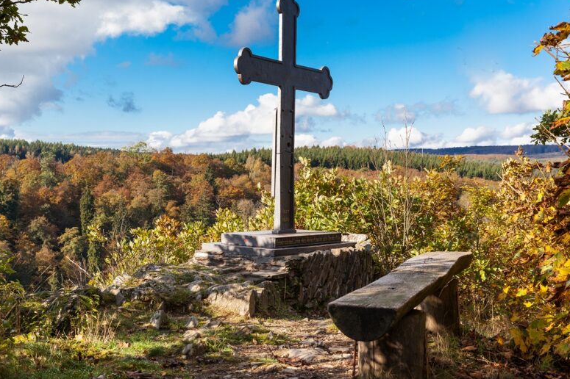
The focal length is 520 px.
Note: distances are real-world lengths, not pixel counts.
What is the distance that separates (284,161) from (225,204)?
30.7m

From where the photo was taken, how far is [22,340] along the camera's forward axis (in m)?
4.46

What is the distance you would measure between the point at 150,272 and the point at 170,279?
0.36 meters

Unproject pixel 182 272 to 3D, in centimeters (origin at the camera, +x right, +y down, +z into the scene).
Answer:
(-143, 117, 729)

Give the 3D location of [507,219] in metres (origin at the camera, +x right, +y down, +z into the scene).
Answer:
(2.86, 0.39, 6.87)

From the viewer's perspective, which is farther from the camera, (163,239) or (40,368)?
(163,239)

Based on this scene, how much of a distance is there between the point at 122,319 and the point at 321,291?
3.07 meters

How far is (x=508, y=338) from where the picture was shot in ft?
16.3

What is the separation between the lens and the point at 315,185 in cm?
1015

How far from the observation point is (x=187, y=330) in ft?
18.7

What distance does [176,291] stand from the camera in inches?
263

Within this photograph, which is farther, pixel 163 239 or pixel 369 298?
pixel 163 239

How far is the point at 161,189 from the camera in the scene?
43.2 m

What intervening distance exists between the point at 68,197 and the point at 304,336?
1765 inches

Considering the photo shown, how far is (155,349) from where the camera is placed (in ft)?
15.9

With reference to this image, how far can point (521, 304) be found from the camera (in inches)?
234

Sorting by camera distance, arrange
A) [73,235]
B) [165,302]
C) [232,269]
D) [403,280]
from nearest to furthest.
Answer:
[403,280], [165,302], [232,269], [73,235]

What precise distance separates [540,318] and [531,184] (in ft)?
9.47

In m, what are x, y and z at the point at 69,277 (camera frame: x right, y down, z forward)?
(-3.46, 1.41, 8.28)

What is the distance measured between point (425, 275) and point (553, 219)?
1.56 metres

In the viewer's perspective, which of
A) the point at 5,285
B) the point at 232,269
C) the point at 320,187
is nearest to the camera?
the point at 5,285

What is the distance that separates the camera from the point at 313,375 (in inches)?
171

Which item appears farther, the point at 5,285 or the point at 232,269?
the point at 232,269
